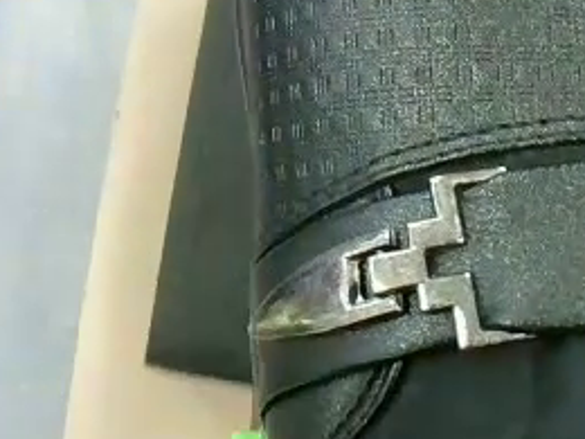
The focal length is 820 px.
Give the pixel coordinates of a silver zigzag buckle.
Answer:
(417, 280)

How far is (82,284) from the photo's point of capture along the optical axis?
3.879ft

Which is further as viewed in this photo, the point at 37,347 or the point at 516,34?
the point at 37,347

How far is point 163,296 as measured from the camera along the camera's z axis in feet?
0.877

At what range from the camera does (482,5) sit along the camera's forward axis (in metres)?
0.101

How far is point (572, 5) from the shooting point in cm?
9.8

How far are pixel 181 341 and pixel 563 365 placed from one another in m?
0.188

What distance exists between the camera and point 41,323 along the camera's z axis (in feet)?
3.831

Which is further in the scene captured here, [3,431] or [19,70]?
[19,70]

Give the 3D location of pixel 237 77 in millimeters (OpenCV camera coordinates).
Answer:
(-18, -47, 265)

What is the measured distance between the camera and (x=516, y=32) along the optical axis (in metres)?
0.099

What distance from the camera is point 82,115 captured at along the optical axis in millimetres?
1228

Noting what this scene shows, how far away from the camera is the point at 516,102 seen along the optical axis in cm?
9.8

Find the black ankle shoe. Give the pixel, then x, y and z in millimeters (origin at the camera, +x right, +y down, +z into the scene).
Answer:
[507,52], at (27, -21, 99)

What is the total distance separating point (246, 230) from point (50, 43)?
1.086 metres

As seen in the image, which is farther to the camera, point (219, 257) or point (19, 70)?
point (19, 70)

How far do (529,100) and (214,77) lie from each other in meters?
0.179

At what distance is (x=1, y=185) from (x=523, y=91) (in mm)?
1201

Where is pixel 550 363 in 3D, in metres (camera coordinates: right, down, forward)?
(0.031, 0.017, 0.093)
